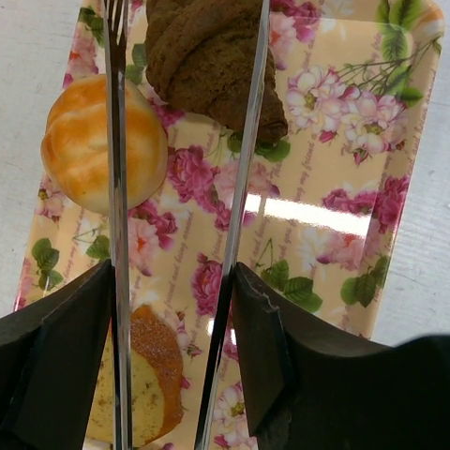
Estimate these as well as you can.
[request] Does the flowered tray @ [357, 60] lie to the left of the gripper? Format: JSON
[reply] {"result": false}
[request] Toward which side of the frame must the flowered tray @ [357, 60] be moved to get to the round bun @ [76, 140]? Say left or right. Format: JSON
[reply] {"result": "left"}
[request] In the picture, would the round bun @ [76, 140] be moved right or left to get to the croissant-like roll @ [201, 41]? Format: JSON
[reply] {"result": "right"}
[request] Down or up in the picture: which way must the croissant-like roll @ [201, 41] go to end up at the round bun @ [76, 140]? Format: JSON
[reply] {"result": "down"}
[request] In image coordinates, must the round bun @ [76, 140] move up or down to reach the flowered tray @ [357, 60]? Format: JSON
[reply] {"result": "up"}
